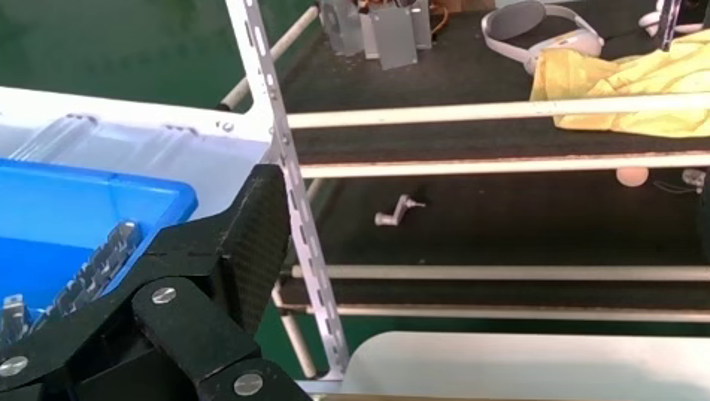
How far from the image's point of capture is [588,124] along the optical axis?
1171 millimetres

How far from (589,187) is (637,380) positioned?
1017 millimetres

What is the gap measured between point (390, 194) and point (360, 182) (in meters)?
0.105

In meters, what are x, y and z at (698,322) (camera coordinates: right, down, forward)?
(0.722, 0.261, 1.292)

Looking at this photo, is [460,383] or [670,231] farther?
[670,231]

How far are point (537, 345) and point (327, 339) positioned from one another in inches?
11.01

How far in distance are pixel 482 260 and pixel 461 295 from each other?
5.44 inches

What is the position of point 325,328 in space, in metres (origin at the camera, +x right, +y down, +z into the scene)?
(-0.034, 0.169, 0.890)

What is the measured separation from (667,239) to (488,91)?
0.576 metres

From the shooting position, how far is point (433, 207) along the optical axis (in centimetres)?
168.1

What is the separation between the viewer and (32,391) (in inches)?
3.83

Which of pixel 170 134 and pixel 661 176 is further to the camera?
pixel 661 176

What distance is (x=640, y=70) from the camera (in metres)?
1.161

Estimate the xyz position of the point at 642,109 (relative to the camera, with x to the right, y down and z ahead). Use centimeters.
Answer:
(50.4, -15.8, 107.4)

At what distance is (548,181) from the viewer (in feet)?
5.608

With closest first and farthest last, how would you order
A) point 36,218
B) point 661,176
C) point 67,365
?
point 67,365
point 36,218
point 661,176

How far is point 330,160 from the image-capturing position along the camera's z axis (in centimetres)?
125.5

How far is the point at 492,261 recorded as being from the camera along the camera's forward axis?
1.490m

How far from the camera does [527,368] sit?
2.533ft

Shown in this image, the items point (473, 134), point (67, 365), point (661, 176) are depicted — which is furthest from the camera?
point (661, 176)

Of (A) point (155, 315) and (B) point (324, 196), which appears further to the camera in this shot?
(B) point (324, 196)

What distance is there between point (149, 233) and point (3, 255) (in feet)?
0.436

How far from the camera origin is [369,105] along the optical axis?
1.387 meters
